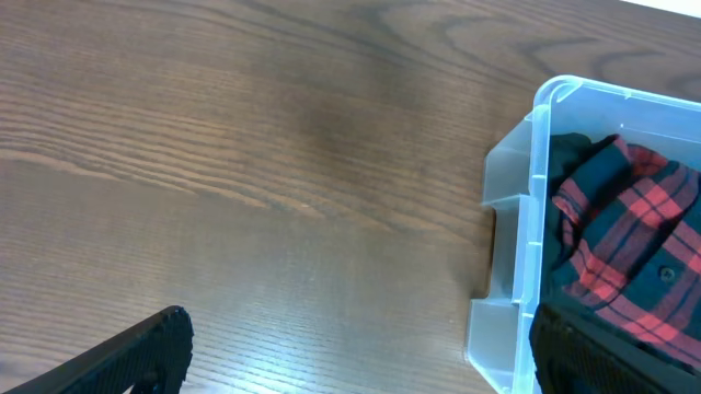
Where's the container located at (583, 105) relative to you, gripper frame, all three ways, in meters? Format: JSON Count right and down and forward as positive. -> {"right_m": 0.196, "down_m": -0.011, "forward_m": 0.233}
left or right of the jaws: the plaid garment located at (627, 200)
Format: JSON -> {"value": "right"}
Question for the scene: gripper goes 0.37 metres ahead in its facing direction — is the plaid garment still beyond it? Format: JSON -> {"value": false}
